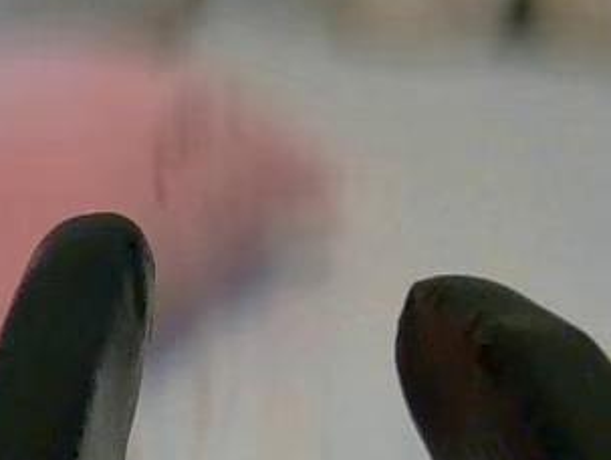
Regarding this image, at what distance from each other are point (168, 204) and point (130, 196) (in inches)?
0.85

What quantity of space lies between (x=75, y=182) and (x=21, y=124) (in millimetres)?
52

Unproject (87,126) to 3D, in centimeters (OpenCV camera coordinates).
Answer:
(-11.6, -5.5, 42.5)

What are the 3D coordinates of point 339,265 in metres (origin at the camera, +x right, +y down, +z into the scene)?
(0.022, 0.025, 0.577)

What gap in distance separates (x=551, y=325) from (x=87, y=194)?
0.327 meters

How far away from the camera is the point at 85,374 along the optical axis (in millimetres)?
68

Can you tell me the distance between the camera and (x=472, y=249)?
2.049ft

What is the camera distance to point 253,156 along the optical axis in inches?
18.26

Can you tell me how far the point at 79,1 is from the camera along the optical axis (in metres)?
0.789

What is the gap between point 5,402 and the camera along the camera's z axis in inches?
2.53

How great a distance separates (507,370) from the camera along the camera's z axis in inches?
3.09

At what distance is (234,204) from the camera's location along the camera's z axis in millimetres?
445

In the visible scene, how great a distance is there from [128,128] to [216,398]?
0.152 m

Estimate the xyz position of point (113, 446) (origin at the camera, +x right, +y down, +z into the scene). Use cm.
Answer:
(-1.8, 2.1, 7.6)

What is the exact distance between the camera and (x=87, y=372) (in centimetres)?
6.8

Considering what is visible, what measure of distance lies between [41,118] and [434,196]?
38.0 centimetres

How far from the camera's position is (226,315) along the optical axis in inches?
19.78
